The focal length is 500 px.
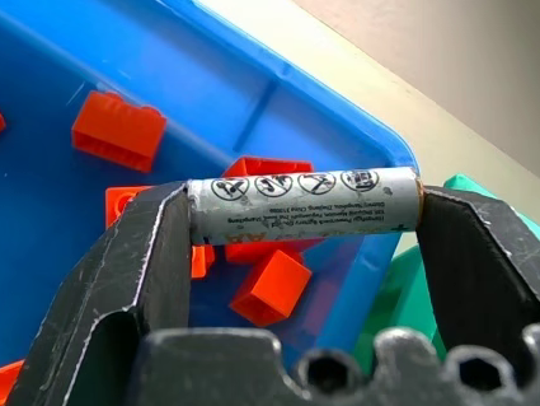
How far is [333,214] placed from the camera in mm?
106

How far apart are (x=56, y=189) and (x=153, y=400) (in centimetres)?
14.7

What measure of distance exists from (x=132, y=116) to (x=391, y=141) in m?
0.097

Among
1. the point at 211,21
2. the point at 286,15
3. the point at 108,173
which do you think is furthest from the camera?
the point at 286,15

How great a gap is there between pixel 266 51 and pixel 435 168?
0.397 ft

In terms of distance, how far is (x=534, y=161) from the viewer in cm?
26.8

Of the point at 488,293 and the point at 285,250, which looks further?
the point at 285,250

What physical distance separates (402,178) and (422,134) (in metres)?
0.155

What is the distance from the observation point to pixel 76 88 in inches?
7.91

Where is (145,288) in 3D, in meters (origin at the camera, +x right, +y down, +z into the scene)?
(-0.016, 0.011, 0.066)

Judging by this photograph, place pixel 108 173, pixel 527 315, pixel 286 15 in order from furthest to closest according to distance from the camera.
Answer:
pixel 286 15 → pixel 108 173 → pixel 527 315

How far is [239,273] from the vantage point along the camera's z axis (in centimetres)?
19.0

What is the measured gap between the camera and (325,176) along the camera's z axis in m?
0.110

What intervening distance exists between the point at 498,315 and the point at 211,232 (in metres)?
0.058

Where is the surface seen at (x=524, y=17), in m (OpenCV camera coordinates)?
(0.157, -0.115, 0.306)

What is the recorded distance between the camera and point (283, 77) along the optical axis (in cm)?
16.3

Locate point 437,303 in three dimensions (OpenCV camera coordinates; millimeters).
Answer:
(32, 19, 98)

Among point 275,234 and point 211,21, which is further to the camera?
point 211,21

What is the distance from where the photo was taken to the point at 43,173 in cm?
18.4

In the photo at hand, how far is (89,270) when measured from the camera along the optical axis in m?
0.070

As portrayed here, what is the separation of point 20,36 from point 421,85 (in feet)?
0.627

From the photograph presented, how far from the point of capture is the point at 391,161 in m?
0.166
